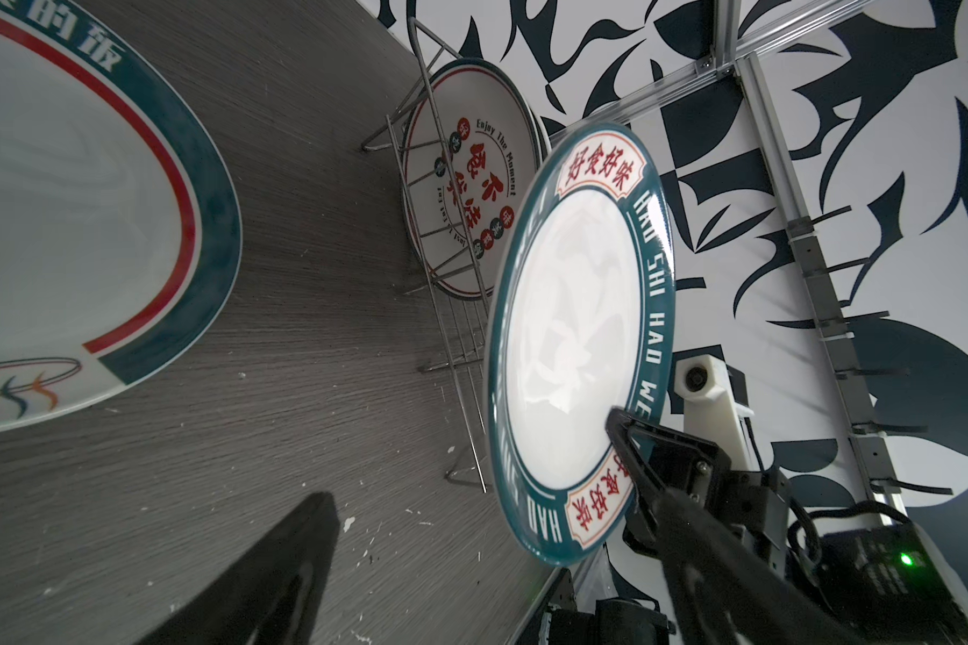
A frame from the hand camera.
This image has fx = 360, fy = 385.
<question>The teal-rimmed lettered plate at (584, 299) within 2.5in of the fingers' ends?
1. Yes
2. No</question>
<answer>2</answer>
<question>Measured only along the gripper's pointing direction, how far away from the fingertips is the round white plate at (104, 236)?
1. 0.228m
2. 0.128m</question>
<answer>2</answer>
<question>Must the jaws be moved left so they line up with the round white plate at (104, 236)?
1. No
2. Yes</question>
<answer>2</answer>
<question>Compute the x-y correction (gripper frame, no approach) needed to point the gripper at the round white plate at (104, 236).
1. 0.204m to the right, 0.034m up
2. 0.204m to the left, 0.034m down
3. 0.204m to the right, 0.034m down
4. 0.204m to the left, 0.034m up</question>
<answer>4</answer>
